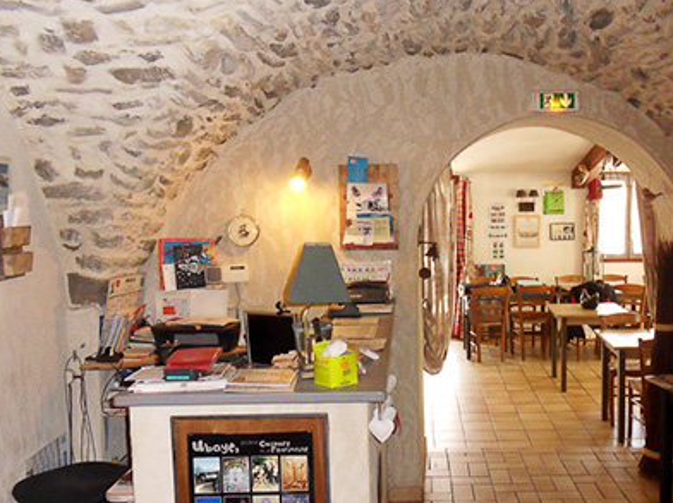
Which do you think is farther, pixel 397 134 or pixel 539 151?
pixel 539 151

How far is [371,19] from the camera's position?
362cm

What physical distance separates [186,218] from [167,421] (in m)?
2.04

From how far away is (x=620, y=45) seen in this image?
3.61m

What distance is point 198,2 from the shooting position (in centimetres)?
296

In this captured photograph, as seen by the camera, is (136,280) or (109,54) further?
(136,280)

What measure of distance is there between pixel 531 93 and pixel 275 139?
1.62 meters

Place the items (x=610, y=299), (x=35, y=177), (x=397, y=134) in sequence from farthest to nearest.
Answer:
1. (x=610, y=299)
2. (x=397, y=134)
3. (x=35, y=177)

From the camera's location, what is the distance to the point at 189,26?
3085 mm

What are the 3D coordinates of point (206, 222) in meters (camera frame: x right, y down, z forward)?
(-0.80, -0.18, 4.64)

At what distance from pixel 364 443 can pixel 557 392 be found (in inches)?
181

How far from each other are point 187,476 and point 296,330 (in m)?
0.70

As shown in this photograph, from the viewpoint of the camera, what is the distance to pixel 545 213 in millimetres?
9605

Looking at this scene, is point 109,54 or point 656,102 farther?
point 656,102

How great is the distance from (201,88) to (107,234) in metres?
1.05

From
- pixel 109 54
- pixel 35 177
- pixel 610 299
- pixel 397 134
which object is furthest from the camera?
pixel 610 299

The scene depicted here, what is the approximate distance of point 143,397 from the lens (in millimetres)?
2747

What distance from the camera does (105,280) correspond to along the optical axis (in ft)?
14.0

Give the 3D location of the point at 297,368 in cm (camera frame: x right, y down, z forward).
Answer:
(-15, 47, 296)

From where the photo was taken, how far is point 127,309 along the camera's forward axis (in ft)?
14.5

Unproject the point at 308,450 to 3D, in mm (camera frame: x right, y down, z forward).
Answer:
(-101, 732, 2725)

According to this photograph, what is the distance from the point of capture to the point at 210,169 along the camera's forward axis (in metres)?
4.63

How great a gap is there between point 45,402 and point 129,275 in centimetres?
83
